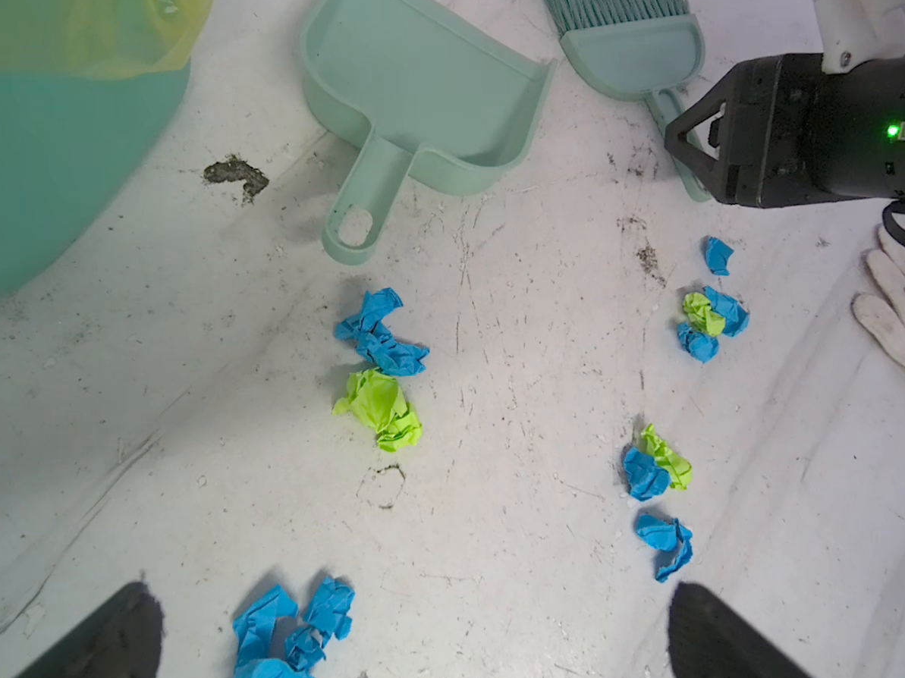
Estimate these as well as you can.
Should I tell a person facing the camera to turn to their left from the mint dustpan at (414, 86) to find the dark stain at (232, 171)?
no
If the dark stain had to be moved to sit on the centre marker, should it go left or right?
right
